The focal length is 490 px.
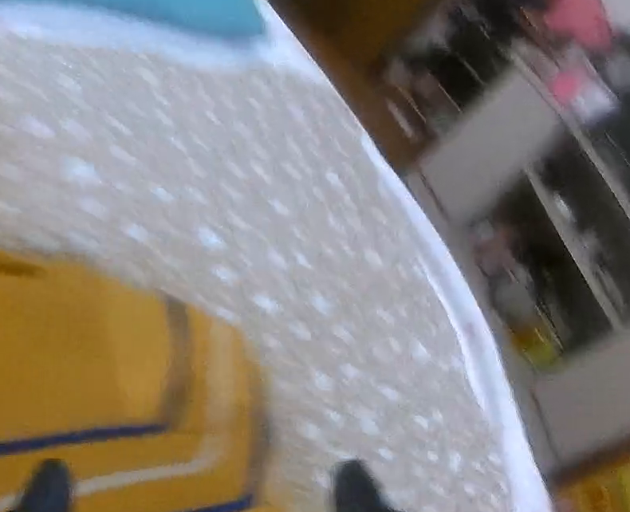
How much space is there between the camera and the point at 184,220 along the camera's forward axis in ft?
1.218

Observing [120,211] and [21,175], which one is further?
[120,211]

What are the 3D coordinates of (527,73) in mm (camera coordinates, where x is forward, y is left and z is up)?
(1653, -829, 702)

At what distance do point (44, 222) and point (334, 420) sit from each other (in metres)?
0.253

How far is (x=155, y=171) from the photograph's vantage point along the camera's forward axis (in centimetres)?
37.9

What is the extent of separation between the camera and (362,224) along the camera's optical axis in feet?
1.640

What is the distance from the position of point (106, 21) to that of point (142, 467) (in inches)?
18.30

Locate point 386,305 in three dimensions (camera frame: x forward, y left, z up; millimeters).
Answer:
(458, -68, -45)

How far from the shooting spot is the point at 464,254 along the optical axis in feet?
6.185

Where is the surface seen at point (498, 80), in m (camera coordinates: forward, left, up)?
(1.738, -0.737, 0.689)

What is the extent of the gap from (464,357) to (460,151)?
1.588 meters

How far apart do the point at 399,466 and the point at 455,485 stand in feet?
0.230

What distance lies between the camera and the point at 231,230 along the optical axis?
1.292 feet

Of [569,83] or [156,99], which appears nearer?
[156,99]

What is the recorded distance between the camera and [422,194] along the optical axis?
6.762 ft

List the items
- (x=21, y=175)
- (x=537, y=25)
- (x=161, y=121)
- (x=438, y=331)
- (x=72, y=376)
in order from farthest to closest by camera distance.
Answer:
1. (x=537, y=25)
2. (x=438, y=331)
3. (x=161, y=121)
4. (x=21, y=175)
5. (x=72, y=376)

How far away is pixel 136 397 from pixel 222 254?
0.156m

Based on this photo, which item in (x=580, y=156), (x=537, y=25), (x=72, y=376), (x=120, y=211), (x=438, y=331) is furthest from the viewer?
(x=537, y=25)

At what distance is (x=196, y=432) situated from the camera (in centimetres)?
25.4

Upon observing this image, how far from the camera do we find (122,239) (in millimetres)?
326

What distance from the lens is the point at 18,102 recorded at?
0.315 m

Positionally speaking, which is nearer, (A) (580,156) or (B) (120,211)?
(B) (120,211)

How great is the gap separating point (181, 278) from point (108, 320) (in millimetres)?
86
